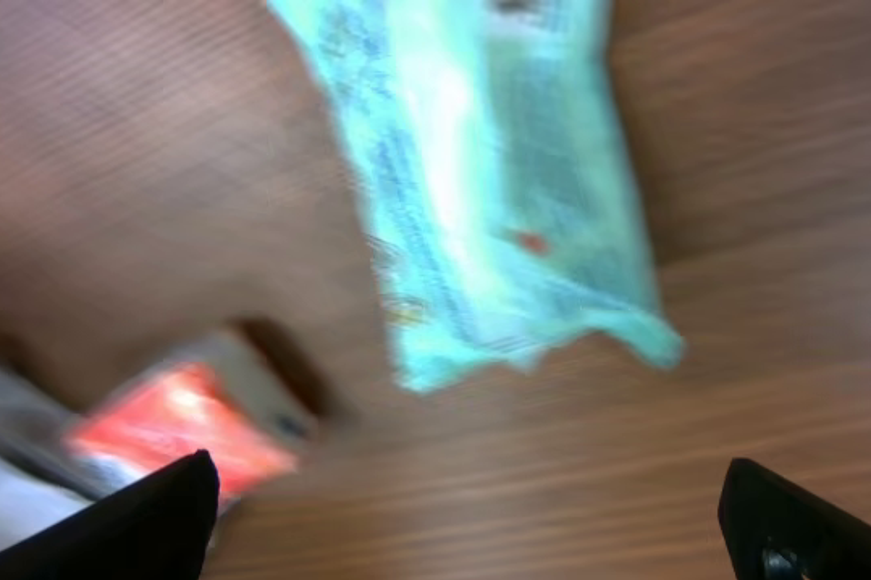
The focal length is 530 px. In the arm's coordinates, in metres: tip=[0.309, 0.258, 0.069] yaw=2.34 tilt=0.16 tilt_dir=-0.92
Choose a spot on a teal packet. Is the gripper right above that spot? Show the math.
Teal packet: pixel (490, 178)
Spot straight below the gripper: (511, 292)
Gap right in the image: about -0.006 m
Gap up in the image: about 0.040 m
Image right, in the arm's axes = (cos(yaw), sin(yaw)) = (cos(2.34), sin(2.34)) = (-0.696, 0.718)
Image up, in the arm's axes = (-sin(yaw), cos(yaw)) = (-0.718, -0.696)
Move = gap right * image right + gap up * image up = -0.006 * (-0.696, 0.718) + 0.040 * (-0.718, -0.696) = (-0.025, -0.032) m
Goal = tip + move = (0.309, 0.258) + (-0.025, -0.032) = (0.284, 0.226) m
Length of the move = sqrt((-0.025)^2 + (-0.032)^2) = 0.041 m
Lined up (within 0.02 m)? 0.041 >= 0.02, so no
